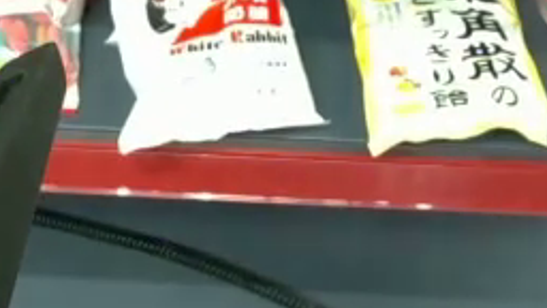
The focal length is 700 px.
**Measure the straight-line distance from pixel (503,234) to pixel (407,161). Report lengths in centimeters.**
41.1 centimeters

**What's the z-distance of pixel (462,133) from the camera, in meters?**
0.442 meters

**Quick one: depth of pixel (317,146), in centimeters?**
45.4 centimeters

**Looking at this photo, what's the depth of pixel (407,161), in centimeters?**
45.3 centimeters

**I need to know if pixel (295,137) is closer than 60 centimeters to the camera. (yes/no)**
Yes

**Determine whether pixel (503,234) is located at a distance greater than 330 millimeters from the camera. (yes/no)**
Yes

